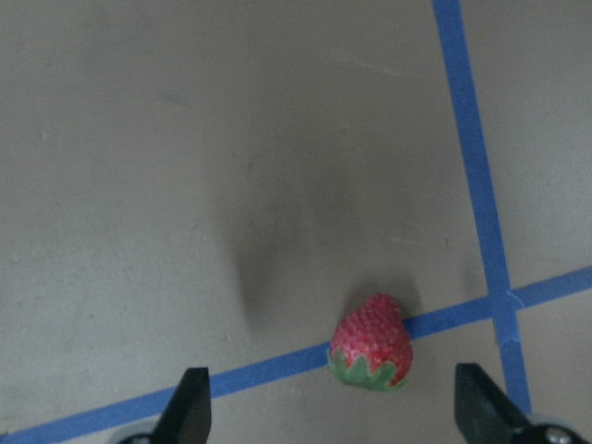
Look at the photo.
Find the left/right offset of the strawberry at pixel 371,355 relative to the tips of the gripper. Right by 1.4 cm
